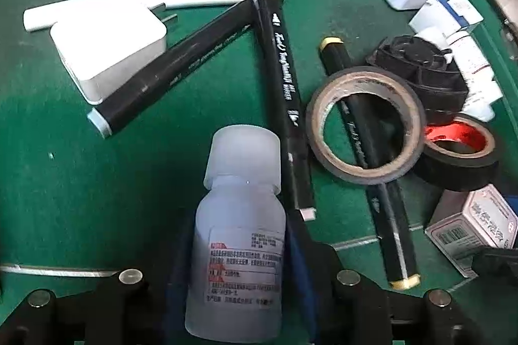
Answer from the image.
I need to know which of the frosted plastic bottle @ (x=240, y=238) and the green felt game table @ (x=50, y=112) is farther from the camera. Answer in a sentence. My answer is the green felt game table.
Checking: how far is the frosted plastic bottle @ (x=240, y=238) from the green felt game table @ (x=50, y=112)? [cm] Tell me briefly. Just about 11.4 cm.
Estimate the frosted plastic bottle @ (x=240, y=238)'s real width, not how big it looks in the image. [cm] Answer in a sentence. I'd estimate 3.1 cm.
